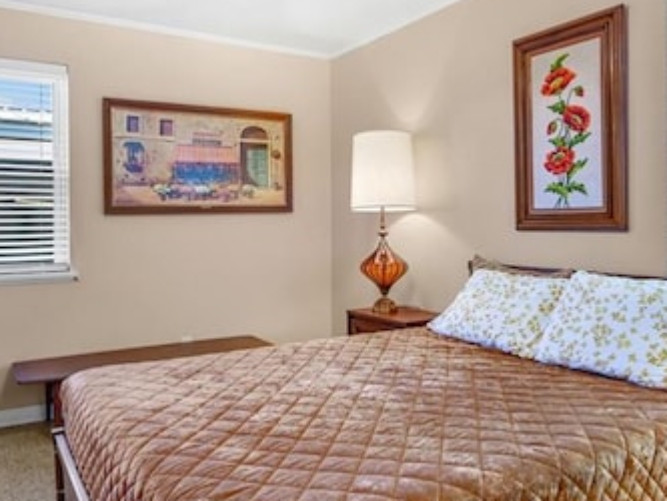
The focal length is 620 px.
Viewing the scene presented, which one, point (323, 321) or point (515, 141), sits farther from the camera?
point (323, 321)

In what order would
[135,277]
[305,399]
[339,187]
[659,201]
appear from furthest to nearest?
1. [339,187]
2. [135,277]
3. [659,201]
4. [305,399]

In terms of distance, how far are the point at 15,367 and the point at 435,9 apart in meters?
3.36

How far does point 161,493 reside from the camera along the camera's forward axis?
1378 mm

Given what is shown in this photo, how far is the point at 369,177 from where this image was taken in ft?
12.5

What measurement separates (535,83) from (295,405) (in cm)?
217

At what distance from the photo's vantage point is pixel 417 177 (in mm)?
4020

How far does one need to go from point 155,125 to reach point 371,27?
5.36 feet

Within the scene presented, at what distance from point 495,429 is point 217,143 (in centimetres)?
317

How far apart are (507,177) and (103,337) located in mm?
2697

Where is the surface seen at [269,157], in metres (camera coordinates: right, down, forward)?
(-0.49, -0.71, 4.60)

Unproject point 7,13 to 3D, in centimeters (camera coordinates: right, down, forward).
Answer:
(-198, -144, 358)

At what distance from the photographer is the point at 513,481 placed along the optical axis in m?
1.46

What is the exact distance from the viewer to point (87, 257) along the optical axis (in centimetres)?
391

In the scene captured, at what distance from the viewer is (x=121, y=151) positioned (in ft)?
13.0

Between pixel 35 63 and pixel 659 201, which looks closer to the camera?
pixel 659 201

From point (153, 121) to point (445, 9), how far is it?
2.03 metres

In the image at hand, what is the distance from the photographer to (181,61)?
419cm

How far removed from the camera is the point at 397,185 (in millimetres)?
3783

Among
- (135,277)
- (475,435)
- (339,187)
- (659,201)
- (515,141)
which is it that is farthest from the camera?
(339,187)

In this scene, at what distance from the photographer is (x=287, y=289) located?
15.6ft

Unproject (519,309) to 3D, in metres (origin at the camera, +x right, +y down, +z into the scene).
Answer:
(0.83, 0.26, 2.80)

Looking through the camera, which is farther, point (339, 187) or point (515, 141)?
point (339, 187)
